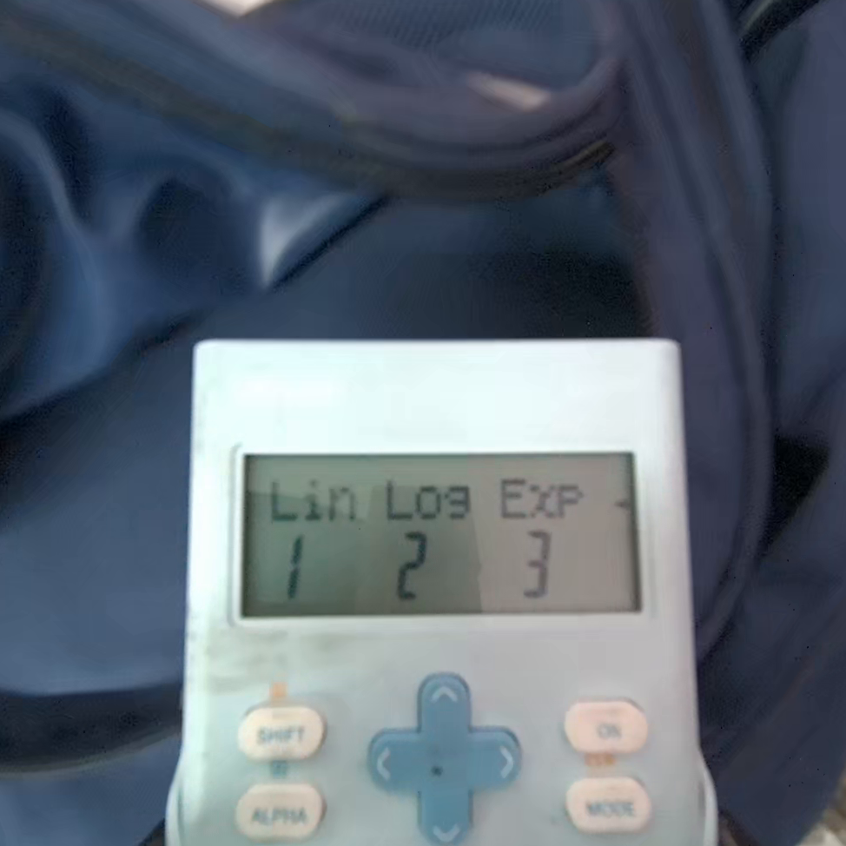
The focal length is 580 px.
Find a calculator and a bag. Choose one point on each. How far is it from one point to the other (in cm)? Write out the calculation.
Calculator: at (442, 806), depth ≈ 7.9 cm
Bag: at (477, 140), depth ≈ 11.1 cm
Offset across the image ≈ 10.2 cm
Depth offset = 11.1 - 7.9 = 3.2 cm
Straight-line distance = √(offset across the image² + depth offset²) = √(10.2² + 3.2²) = 10.7 cm
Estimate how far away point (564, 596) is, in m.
0.082
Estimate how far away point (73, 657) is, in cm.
14.0
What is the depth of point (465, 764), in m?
0.080
